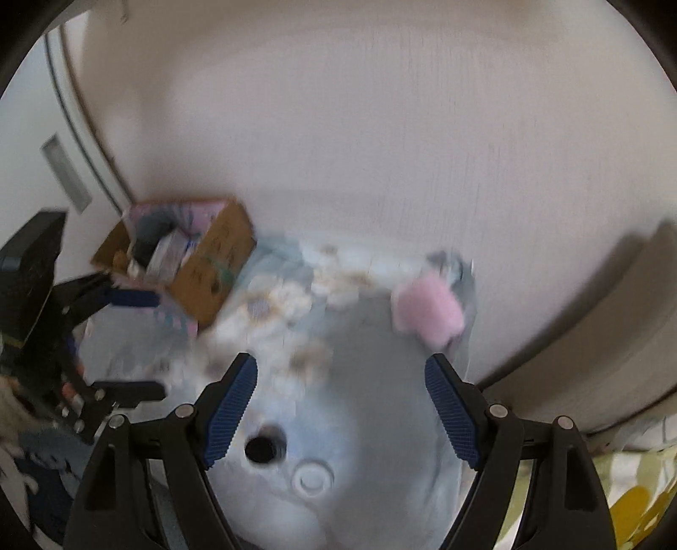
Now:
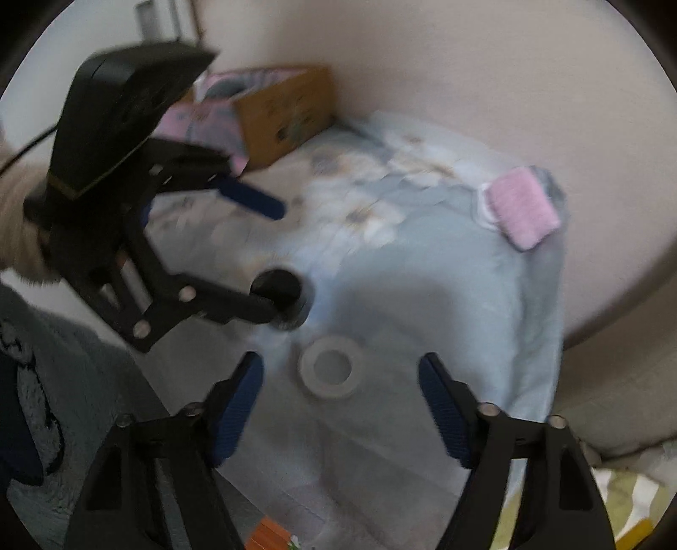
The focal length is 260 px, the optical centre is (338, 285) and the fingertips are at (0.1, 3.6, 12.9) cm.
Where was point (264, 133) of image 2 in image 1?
[201, 298]
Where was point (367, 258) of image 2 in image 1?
[314, 399]
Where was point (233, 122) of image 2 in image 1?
[174, 303]
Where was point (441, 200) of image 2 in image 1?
[362, 319]
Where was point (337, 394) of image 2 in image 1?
[321, 496]
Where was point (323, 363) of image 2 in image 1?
[307, 480]
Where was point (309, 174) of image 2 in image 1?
[250, 322]
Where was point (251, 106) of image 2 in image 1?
[181, 286]
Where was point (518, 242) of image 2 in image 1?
[432, 347]
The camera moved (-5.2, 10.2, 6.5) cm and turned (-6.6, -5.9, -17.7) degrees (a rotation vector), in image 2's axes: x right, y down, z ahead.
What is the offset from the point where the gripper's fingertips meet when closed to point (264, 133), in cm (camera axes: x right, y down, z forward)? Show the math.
In image 1: (201, 298)
Lens distortion: too large to triangulate
Estimated depth ~ 25.3 cm
Right of the camera ~ -8.5 cm
Down from the camera ~ -17.5 cm
From the fingertips = (right, down, depth) - fingertips = (-8.5, -17.5, 25.3) - (0.1, 3.6, 12.9) = (-8.6, -21.1, 12.4) cm
Between the fingers? no
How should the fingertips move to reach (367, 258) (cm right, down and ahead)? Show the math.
In image 1: (314, 399)
Lens distortion: too large to triangulate
Estimated depth ~ 20.2 cm
Right of the camera = (x - centre x) * depth / focal length = (367 - 338) * 20.2 / 260 = 2.3 cm
Down from the camera = (y - centre y) * depth / focal length = (258 - 285) * 20.2 / 260 = -2.1 cm
From the fingertips = (right, down, depth) - fingertips = (2.3, -2.1, 20.2) - (0.1, 3.6, 12.9) = (2.2, -5.7, 7.3) cm
Between the fingers? no
